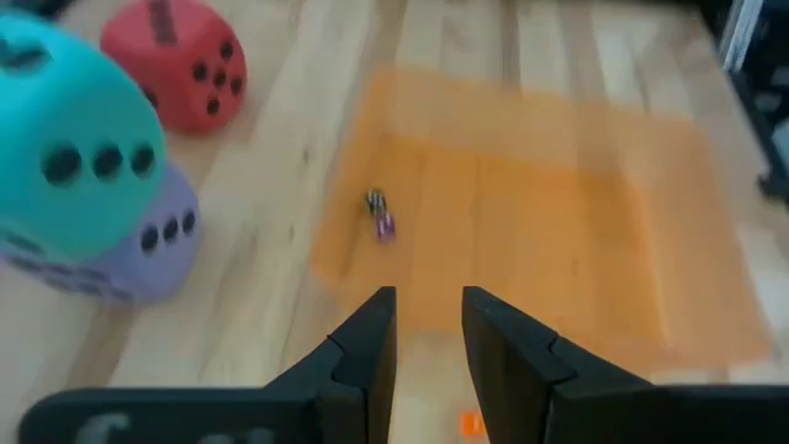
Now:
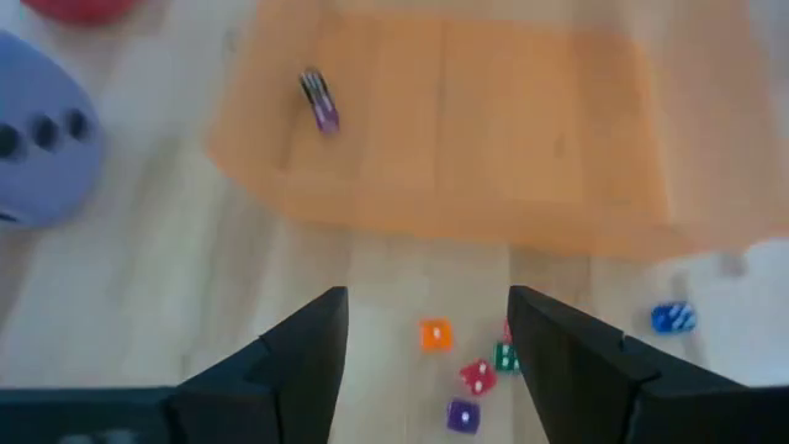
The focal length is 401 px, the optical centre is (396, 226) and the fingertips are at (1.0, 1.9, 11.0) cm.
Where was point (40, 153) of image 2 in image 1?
[163, 245]
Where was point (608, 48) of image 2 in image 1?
[610, 186]
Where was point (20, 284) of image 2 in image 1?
[120, 352]
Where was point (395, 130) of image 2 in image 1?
[440, 244]
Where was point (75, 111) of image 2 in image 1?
[189, 210]
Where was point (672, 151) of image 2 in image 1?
[665, 279]
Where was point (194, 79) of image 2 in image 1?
[276, 186]
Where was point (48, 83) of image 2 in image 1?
[178, 190]
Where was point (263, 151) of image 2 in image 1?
[330, 254]
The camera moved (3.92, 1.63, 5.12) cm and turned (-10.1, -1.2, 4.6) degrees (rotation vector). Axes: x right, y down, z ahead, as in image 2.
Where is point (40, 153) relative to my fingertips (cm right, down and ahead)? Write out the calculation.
Match in image 1: (163, 245)
Lens distortion: small
Corrected for the turn = (163, 245) rotated by (10.1, 1.2, -4.6) degrees = (173, 193)
Shift in x = 173 - 40 = 133 px
Pixels from centre = 173 - 396 = -223 px
Depth = (focal length * move right - pixels from centre * move ahead) / shift = (401 * 3.92 - (-223) * 5.12) / 133 = (1571.92 - (-1141.76)) / 133 = 2713.68 / 133 = 20.4 cm
Right of the camera ~ -18.4 cm
Down from the camera ~ -3.8 cm
From the fingertips = (right, down, depth) - fingertips = (-18.4, -3.8, 20.4) - (1.0, 1.9, 11.0) = (-19.4, -5.7, 9.4) cm
If I closed now, would that point be between the fingertips? no
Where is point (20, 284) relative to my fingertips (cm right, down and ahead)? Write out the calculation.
Match in image 1: (120, 352)
Lens distortion: small
Corrected for the turn = (120, 352) rotated by (10.1, 1.2, -4.6) degrees = (151, 296)
Shift in x = 151 - 20 = 131 px
Pixels from centre = 151 - 396 = -245 px
Depth = (focal length * move right - pixels from centre * move ahead) / shift = (401 * 3.92 - (-245) * 5.12) / 131 = (1571.92 - (-1254.4)) / 131 = 2826.32 / 131 = 21.6 cm
Right of the camera ~ -20.6 cm
Down from the camera ~ 3.1 cm
From the fingertips = (right, down, depth) - fingertips = (-20.6, 3.1, 21.6) - (1.0, 1.9, 11.0) = (-21.6, 1.2, 10.6) cm
If I closed now, would that point be between the fingertips? no
